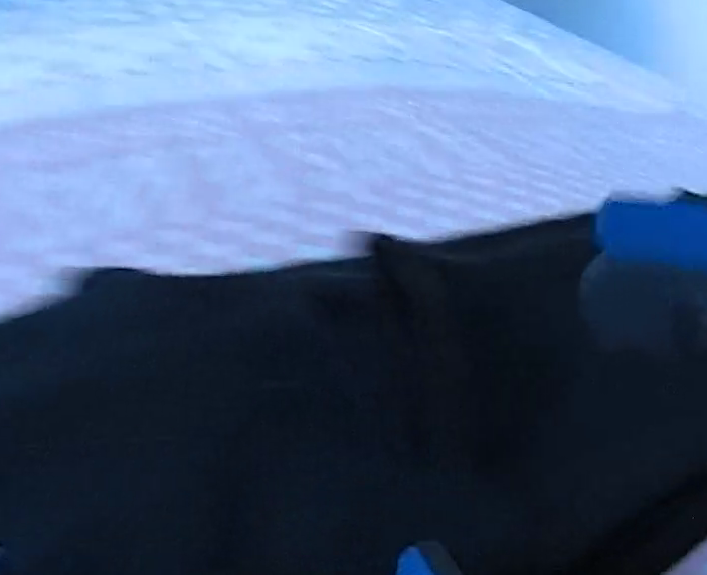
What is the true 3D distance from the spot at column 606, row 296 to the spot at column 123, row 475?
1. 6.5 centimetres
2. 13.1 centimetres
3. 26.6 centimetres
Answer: 2. 13.1 centimetres
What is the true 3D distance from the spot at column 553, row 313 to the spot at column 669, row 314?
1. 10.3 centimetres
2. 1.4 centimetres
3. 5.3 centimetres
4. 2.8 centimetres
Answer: 1. 10.3 centimetres
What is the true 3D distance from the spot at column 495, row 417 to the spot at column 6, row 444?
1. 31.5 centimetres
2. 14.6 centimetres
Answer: 2. 14.6 centimetres
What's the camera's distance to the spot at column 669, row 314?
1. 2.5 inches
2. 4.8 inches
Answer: 2. 4.8 inches
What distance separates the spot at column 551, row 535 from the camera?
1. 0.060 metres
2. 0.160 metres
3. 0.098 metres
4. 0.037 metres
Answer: 2. 0.160 metres
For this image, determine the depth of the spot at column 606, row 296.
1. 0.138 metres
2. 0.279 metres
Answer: 1. 0.138 metres
